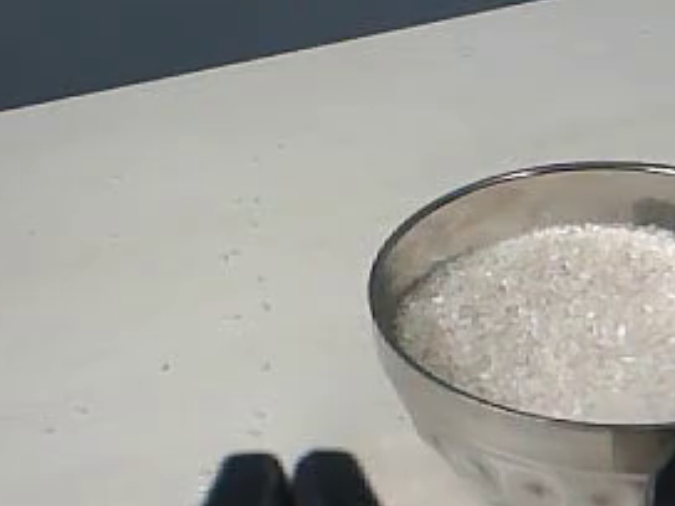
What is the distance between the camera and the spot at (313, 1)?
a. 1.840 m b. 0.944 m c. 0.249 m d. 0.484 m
b
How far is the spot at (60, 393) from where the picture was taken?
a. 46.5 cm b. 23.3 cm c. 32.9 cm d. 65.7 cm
a
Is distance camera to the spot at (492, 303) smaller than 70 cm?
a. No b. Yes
b
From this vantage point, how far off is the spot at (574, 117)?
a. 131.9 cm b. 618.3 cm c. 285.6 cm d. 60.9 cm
d
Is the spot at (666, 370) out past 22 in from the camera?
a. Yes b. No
b
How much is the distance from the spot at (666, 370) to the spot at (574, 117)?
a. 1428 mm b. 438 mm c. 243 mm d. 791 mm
c
